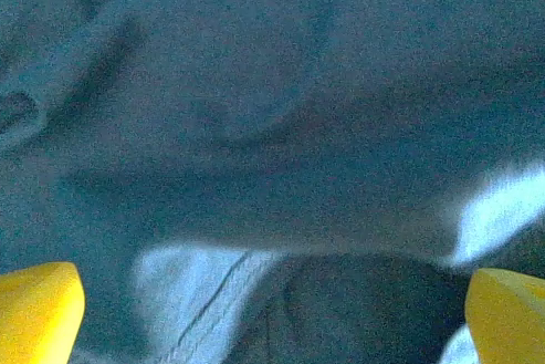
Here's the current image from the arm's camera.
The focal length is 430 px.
How far do I shift left or right to line up with the fabric @ (258, 74)?
Close to 5 mm left.
If the hand keeps moving straight where it points, how far until the fingertips are level with the fabric @ (258, 74)?
Approx. 57 mm.
Please report the up or down distance, in the wrist camera image, between the gripper's pointing line and the fabric @ (258, 74).
About 29 mm up.
